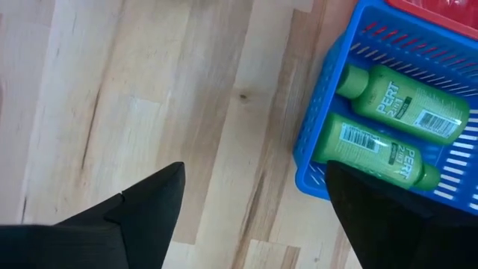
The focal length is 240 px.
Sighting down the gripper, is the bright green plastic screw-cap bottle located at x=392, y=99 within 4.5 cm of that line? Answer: No.
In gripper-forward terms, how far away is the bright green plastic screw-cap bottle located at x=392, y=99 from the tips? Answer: 6.9 cm.
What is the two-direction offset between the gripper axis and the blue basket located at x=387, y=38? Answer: Right: 8.4 cm, up: 5.8 cm.
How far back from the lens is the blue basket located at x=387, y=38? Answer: 15.2 cm.
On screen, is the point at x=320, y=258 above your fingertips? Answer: No.
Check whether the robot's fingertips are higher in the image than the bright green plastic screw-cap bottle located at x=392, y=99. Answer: No.
